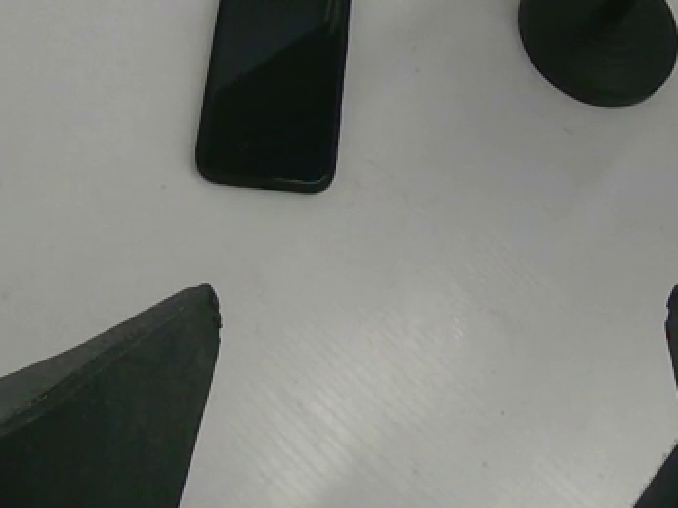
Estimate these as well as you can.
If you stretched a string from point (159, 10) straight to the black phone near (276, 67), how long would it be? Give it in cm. approximately 7.6 centimeters
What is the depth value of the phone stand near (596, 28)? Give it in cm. approximately 47.1 centimeters
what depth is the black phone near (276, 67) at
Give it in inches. approximately 17.3 inches
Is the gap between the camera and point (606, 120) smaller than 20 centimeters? no
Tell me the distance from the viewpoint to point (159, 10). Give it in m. approximately 0.449 meters
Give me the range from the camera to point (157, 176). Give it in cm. approximately 42.0 centimeters
